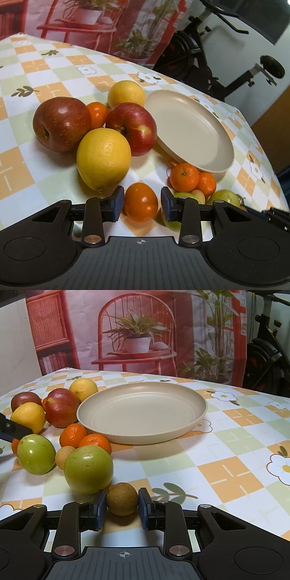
The beige plate at <194, 406> lies at roughly 31 centimetres from the camera.
The straight-line distance between the beige plate at <194, 406> and the printed backdrop at <136, 322> is 79 centimetres.
The image puts the exercise bike at <270, 359> at a depth of 95 centimetres.
